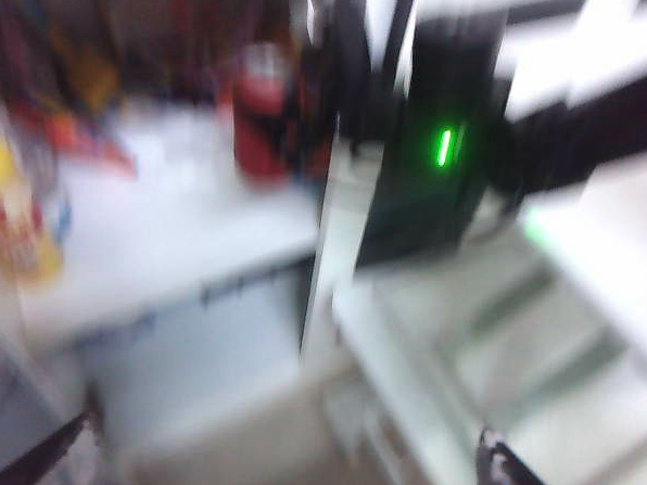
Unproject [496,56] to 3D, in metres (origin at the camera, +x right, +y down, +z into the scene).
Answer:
(0.121, -0.130, 0.344)

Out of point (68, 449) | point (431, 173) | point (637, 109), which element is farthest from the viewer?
point (431, 173)

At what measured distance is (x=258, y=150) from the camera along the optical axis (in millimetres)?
483

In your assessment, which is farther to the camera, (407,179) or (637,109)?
(407,179)

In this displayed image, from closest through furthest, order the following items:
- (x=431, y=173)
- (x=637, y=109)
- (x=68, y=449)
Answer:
(x=68, y=449) → (x=637, y=109) → (x=431, y=173)

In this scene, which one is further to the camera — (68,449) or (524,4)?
(524,4)

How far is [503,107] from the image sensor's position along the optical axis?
1.198 feet

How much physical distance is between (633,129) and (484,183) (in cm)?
11.3

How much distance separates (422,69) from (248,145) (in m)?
0.20

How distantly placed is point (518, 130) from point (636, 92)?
7.6 cm

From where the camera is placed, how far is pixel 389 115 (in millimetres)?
403

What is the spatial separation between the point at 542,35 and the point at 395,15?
20.0 centimetres

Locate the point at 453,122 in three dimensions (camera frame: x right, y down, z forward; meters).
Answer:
(0.098, -0.091, 0.371)

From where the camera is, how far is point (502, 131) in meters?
0.37

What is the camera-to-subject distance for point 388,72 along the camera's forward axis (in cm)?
42.3

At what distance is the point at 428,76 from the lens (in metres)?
0.35

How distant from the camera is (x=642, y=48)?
0.55 metres

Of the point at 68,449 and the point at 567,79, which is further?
the point at 567,79

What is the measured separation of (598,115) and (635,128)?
0.02 metres

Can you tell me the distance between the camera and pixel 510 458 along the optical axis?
0.295 ft

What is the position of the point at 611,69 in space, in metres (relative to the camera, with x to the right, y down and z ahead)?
(0.303, -0.182, 0.514)

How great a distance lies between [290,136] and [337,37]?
0.284 feet

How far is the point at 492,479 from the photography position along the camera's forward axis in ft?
0.31
